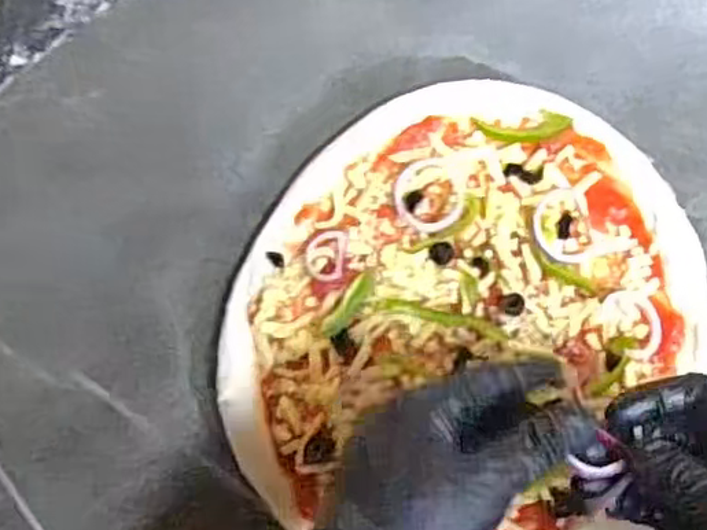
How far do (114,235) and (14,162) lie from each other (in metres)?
0.08

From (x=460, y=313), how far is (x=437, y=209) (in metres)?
0.06

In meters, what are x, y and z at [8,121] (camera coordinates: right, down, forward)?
(-0.213, -0.090, 0.542)

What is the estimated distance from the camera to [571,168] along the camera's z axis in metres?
0.47

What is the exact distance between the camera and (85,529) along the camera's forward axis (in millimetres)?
483

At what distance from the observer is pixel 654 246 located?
0.45 metres

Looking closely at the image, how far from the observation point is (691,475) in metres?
0.34

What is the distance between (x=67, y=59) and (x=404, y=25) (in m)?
0.21

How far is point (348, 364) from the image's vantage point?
471mm

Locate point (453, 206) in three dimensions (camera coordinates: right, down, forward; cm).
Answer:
(6.0, -3.3, 47.3)

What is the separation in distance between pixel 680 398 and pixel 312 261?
0.717ft

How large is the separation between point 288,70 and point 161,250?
136 mm

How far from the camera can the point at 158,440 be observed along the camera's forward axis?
0.49m

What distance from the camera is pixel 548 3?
0.50 metres

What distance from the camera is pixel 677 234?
1.488 ft

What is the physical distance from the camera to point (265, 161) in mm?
511

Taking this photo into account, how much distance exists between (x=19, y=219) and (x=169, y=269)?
0.10 meters

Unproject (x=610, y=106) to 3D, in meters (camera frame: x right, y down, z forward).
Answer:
(0.156, -0.095, 0.482)
